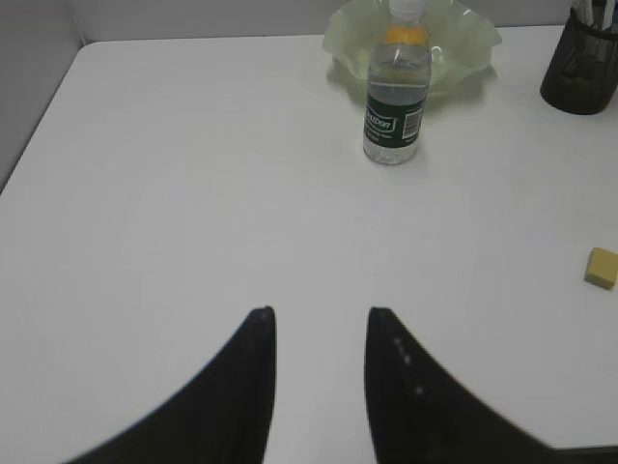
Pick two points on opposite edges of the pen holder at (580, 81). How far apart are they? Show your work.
True span ≈ 9.4 cm
Edge pixels: (569, 111), (600, 30)
Span in the image = √((600 - 569)² + (111 - 30)²) = 87 px
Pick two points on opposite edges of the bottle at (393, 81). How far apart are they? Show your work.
True span ≈ 5.5 cm
Edge pixels: (368, 79), (427, 84)
Span in the image = √((427 - 368)² + (84 - 79)²) = 59 px
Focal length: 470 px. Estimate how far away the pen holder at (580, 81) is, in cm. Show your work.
Depth = focal length · true span / span in the image = 470 · 9.4 / 87 = 50.8 cm
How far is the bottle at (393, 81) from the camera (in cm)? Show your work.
Depth = focal length · true span / span in the image = 470 · 5.5 / 59 = 43.8 cm
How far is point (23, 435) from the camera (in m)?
0.326
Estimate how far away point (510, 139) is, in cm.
53.1
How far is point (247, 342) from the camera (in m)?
0.097
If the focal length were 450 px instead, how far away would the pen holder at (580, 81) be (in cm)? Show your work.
Depth = focal length · true span / span in the image = 450 · 9.4 / 87 = 48.6 cm
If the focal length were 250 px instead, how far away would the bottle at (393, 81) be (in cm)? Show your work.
Depth = focal length · true span / span in the image = 250 · 5.5 / 59 = 23.3 cm
